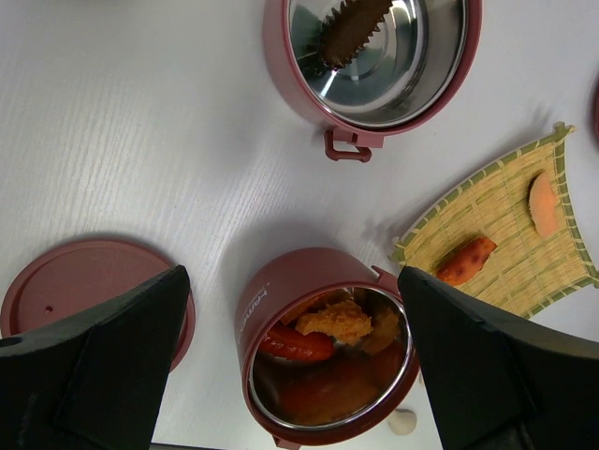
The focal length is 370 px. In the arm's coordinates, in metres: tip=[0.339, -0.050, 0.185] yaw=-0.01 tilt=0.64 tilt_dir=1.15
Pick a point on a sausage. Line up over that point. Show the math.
Sausage: pixel (285, 342)
Where the gripper would land: (240, 194)
Offset right in the image ≈ 0.033 m
Offset up in the image ≈ -0.133 m
Image right, in the arm's axes = (cos(yaw), sin(yaw)) = (cos(-0.01), sin(-0.01)) = (1.000, -0.010)
Image up, in the arm's axes = (-sin(yaw), cos(yaw)) = (0.010, 1.000)
Move = offset right · image right + offset up · image up = 0.033 · (1.000, -0.010) + (-0.133) · (0.010, 1.000) = (0.032, -0.133) m
Target = tip + move = (0.339, -0.050) + (0.032, -0.133) = (0.371, -0.183) m
Length of the move = √(0.032² + (-0.133)²) = 0.137 m
Lined up to begin with (within 0.02 m)? 0.137 ≥ 0.02, so no
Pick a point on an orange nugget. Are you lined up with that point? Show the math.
Orange nugget: pixel (469, 260)
Where the gripper would land: (240, 194)
Offset right in the image ≈ 0.225 m
Offset up in the image ≈ -0.072 m
Image right, in the arm's axes = (cos(yaw), sin(yaw)) = (cos(-0.01), sin(-0.01)) = (1.000, -0.010)
Image up, in the arm's axes = (-sin(yaw), cos(yaw)) = (0.010, 1.000)
Move = offset right · image right + offset up · image up = 0.225 · (1.000, -0.010) + (-0.072) · (0.010, 1.000) = (0.224, -0.074) m
Target = tip + move = (0.339, -0.050) + (0.224, -0.074) = (0.563, -0.124) m
Length of the move = √(0.224² + (-0.074)²) = 0.236 m
Lined up (within 0.02 m)? 0.236 ≥ 0.02, so no
